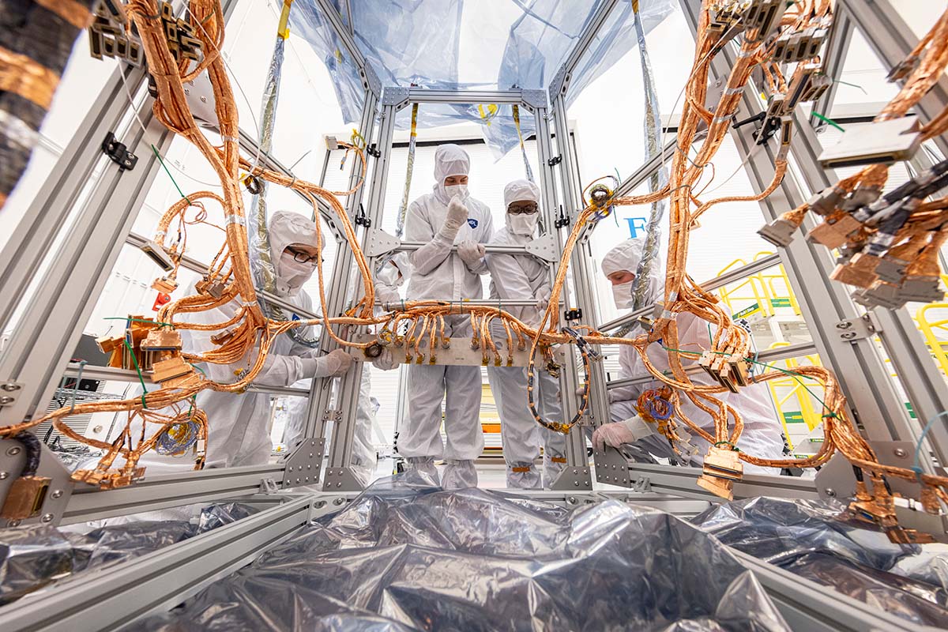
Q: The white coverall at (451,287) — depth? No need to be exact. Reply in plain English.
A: It's roughly 1.9 m from the lens.
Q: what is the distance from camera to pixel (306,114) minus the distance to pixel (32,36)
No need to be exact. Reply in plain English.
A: 2.1 m.
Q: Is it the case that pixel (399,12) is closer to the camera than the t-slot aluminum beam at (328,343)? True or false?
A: false
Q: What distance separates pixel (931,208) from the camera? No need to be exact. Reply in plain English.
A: Roughly 0.6 m.
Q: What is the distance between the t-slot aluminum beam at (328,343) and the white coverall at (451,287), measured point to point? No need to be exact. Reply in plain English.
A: They're about 0.6 m apart.
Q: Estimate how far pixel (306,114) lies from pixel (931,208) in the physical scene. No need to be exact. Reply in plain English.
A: Looks like 2.8 m.
